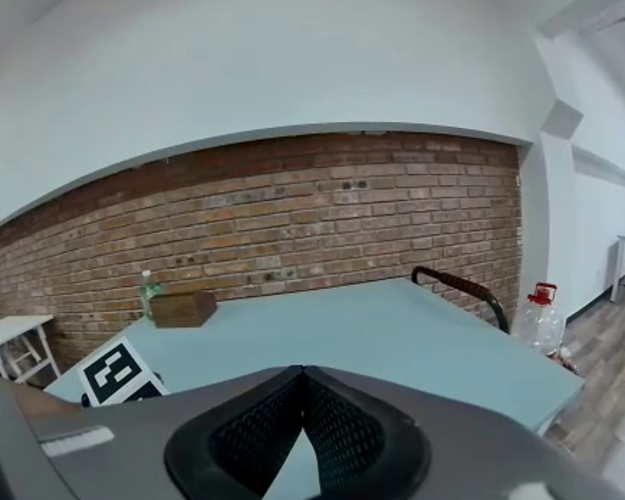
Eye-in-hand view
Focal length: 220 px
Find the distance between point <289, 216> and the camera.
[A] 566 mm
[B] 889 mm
B
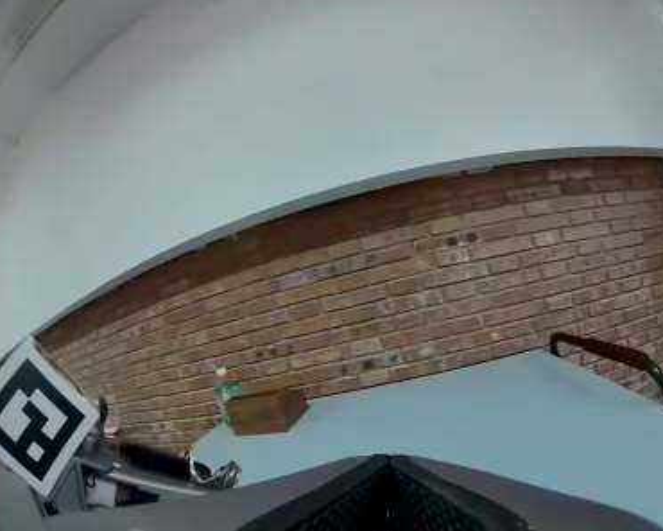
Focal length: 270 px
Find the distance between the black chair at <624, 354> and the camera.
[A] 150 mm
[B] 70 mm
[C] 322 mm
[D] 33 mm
C
